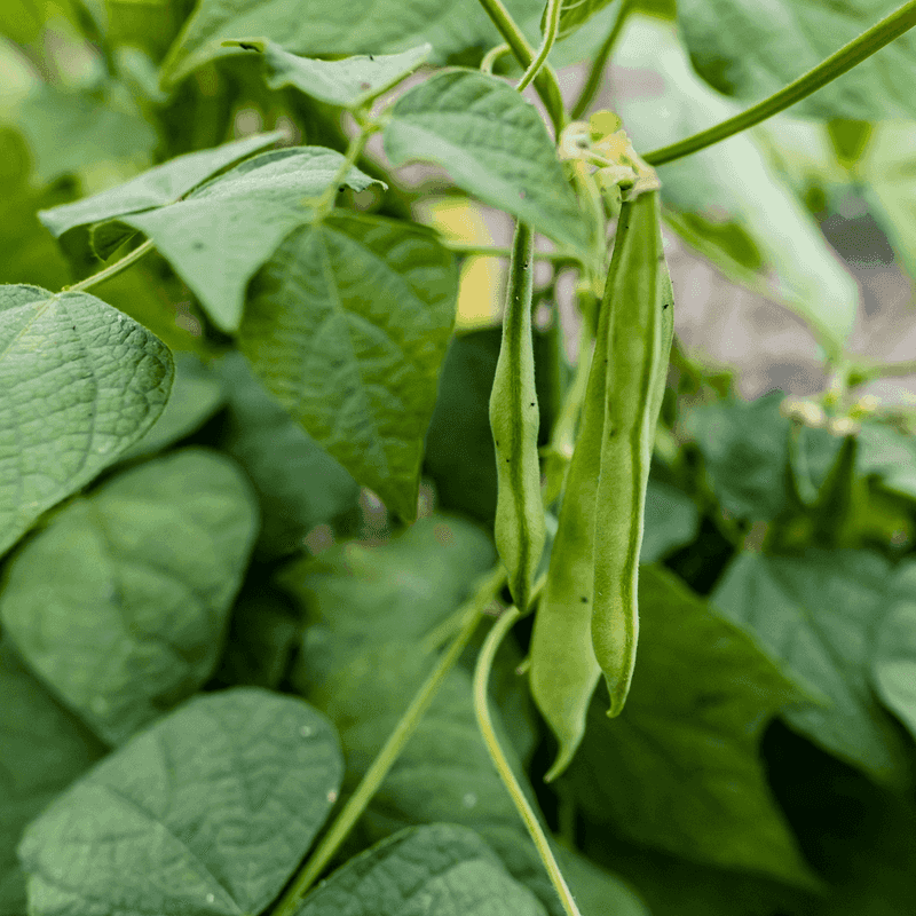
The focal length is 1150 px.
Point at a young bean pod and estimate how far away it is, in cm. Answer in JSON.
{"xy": [629, 433], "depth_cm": 21.2}
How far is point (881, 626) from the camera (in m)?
0.344
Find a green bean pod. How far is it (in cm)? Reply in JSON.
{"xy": [575, 576], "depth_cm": 23.5}
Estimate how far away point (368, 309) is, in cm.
24.5
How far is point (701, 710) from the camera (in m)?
0.322
